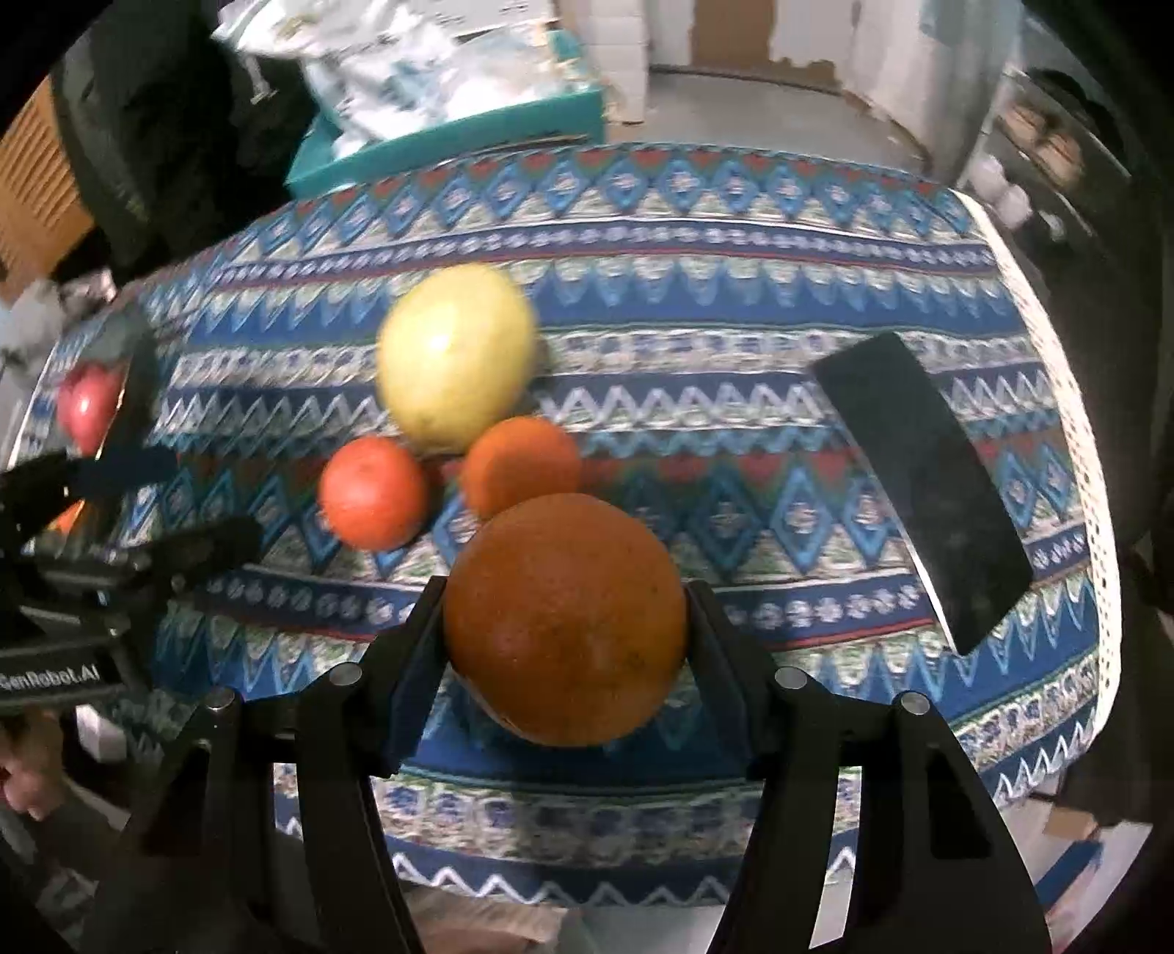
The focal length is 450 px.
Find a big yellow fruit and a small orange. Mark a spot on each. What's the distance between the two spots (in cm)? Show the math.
Big yellow fruit: at (454, 357), depth ~ 15.7 cm
Small orange: at (522, 464), depth ~ 15.4 cm
Difference across the image ~ 4.7 cm
Depth difference = 15.7 - 15.4 = 0.3 cm
Straight-line distance = sqrt(difference across the image**2 + depth difference**2) = sqrt(4.7**2 + 0.3**2) = 4.7 cm
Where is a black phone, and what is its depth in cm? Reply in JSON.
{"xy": [928, 485], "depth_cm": 16.2}
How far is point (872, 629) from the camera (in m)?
0.151
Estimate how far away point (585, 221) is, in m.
0.237
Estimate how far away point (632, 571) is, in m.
0.092
